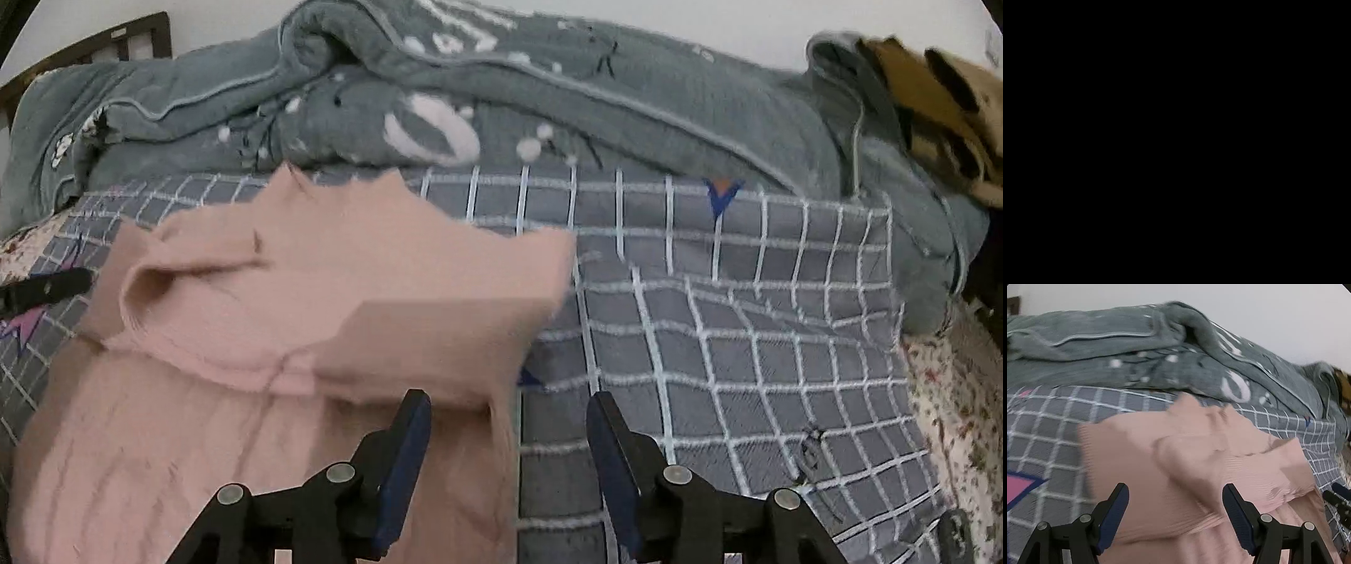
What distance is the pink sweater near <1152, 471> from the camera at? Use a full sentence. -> The distance from the camera to the pink sweater near <1152, 471> is 16.8 cm.
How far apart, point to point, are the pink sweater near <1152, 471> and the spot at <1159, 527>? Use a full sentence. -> Going straight from the pink sweater near <1152, 471> to the spot at <1159, 527> covers 6.4 cm.
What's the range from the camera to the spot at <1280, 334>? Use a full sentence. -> In camera coordinates, the spot at <1280, 334> has a depth of 60.9 cm.
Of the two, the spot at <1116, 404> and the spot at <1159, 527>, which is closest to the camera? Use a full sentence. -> Of the spot at <1116, 404> and the spot at <1159, 527>, nearest the camera position is the spot at <1159, 527>.
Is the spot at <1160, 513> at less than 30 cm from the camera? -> yes
